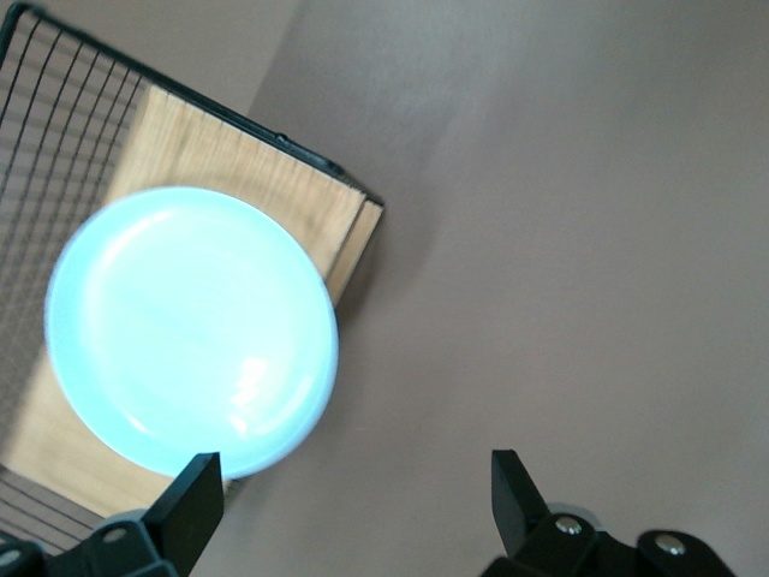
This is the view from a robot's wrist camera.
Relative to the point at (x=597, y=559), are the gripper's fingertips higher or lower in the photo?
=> higher
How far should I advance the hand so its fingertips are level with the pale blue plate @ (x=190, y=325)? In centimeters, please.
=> 13.9 centimetres
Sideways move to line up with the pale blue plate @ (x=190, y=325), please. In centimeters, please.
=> left by 11.5 centimetres
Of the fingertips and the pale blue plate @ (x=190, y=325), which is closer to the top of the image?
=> the pale blue plate @ (x=190, y=325)
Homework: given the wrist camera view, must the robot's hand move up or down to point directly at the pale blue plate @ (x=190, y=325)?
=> up
